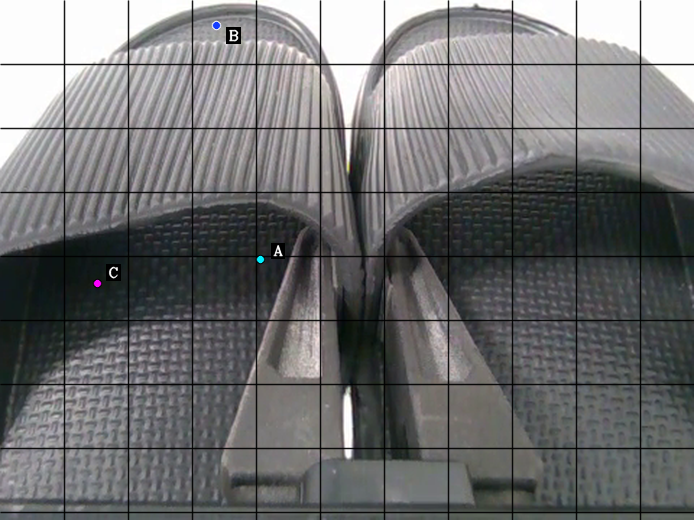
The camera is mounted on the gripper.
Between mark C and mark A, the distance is 4 cm.
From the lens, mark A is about 12 cm away.
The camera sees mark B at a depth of 15 cm.
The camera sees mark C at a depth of 11 cm.
